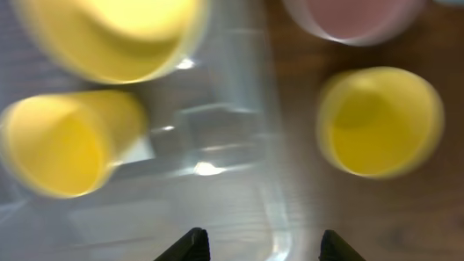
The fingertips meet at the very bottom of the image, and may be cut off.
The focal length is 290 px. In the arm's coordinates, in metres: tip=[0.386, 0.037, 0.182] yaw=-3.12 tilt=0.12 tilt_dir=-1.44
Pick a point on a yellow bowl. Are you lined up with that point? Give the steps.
Yellow bowl: at (116, 55)
Where the gripper would land: (264, 123)
Error right in the picture ≈ -0.123 m
Error up in the picture ≈ 0.063 m
Picture right, in the arm's axes = (cos(yaw), sin(yaw)) = (cos(-3.12), sin(-3.12)) = (-1.000, -0.022)
Picture up, in the arm's axes = (-sin(yaw), cos(yaw)) = (0.022, -1.000)
Move = error right × picture right + error up × picture up = -0.123 × (-1.000, -0.022) + 0.063 × (0.022, -1.000) = (0.124, -0.060) m
Target = tip + move = (0.386, 0.037) + (0.124, -0.060) = (0.510, -0.023) m
Distance to move = √(0.124² + (-0.060)²) = 0.138 m
Lined up (within 0.02 m)? 0.138 ≥ 0.02, so no
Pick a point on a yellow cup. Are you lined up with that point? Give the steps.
Yellow cup: at (380, 131)
Where the gripper would land: (264, 123)
Error right in the picture ≈ 0.093 m
Error up in the picture ≈ 0.006 m, ignoring height (the point only appears below the landing spot because of the viewpoint)
Picture right, in the arm's axes = (cos(yaw), sin(yaw)) = (cos(-3.12), sin(-3.12)) = (-1.000, -0.022)
Picture up, in the arm's axes = (-sin(yaw), cos(yaw)) = (0.022, -1.000)
Move = error right × picture right + error up × picture up = 0.093 × (-1.000, -0.022) + 0.006 × (0.022, -1.000) = (-0.093, -0.008) m
Target = tip + move = (0.386, 0.037) + (-0.093, -0.008) = (0.293, 0.029) m
Distance to move = √((-0.093)² + (-0.008)²) = 0.093 m
Lined up (within 0.02 m)? 0.093 ≥ 0.02, so no
